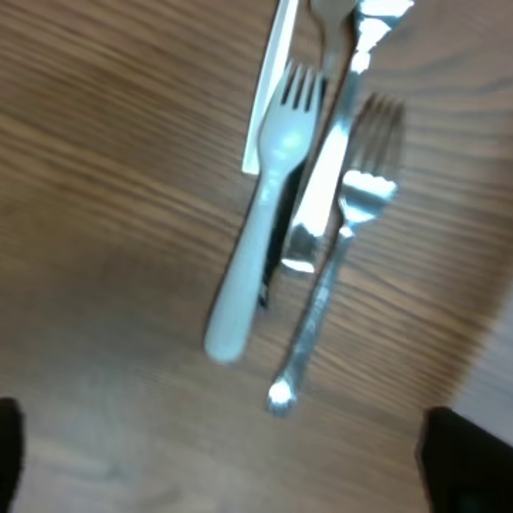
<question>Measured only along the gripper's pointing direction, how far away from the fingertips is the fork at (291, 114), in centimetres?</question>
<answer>16.4 centimetres or so.</answer>
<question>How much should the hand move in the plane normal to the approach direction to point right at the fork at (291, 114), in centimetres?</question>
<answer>In the gripper's own frame, pointing the fingers straight at the fork at (291, 114) calls for a shift of 3.3 centimetres right and 3.5 centimetres up.</answer>
